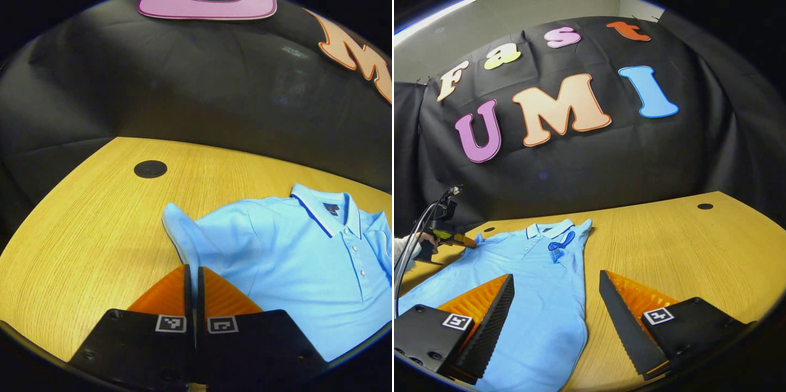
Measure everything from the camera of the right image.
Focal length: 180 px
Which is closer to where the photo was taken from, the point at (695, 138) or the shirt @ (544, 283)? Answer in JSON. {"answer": "shirt @ (544, 283)"}
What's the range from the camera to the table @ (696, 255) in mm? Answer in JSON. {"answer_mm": 269}
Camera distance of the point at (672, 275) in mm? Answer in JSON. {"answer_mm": 242}
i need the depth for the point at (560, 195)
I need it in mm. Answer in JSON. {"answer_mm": 706}
